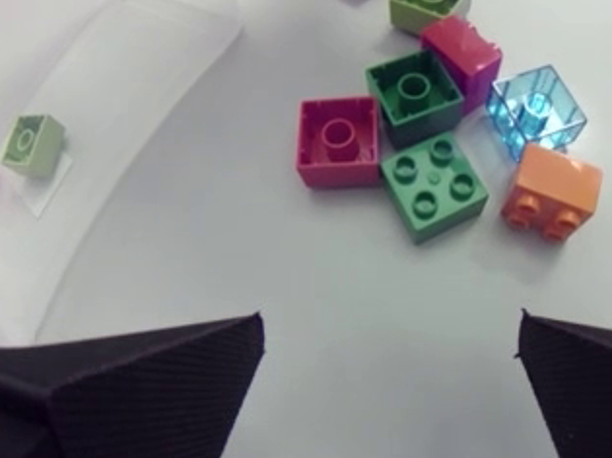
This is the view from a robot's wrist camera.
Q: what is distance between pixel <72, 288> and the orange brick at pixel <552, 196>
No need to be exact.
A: 22 cm.
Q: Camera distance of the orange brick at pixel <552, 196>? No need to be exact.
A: 14 cm.
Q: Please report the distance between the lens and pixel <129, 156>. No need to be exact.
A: 22 cm.
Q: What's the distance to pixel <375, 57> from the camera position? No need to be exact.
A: 21 cm.
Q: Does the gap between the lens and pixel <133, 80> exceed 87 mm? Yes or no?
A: Yes.
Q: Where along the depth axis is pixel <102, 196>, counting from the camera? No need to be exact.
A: 22 cm.
